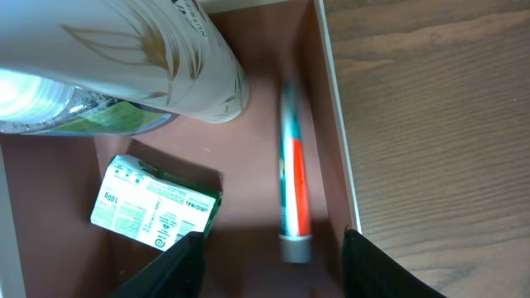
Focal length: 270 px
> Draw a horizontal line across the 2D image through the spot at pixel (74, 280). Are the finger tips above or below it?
above
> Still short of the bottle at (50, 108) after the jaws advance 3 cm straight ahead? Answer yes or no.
yes
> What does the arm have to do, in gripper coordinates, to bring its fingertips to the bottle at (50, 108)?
9.3 cm left, 3.8 cm up and 4.1 cm forward
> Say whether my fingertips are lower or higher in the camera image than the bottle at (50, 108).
lower
